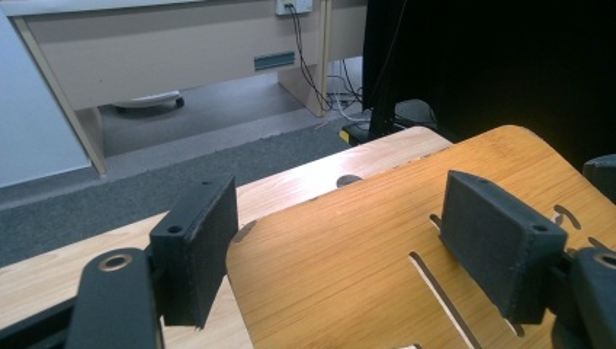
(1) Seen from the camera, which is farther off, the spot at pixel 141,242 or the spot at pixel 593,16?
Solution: the spot at pixel 593,16
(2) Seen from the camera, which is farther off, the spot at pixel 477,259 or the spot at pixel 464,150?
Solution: the spot at pixel 464,150
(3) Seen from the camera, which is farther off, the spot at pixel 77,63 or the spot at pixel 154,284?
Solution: the spot at pixel 77,63
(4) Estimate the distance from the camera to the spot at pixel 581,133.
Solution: roughly 1063 mm
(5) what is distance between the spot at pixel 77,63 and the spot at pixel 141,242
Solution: roughly 1105 mm
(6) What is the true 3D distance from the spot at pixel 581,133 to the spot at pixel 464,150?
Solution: roughly 1304 mm
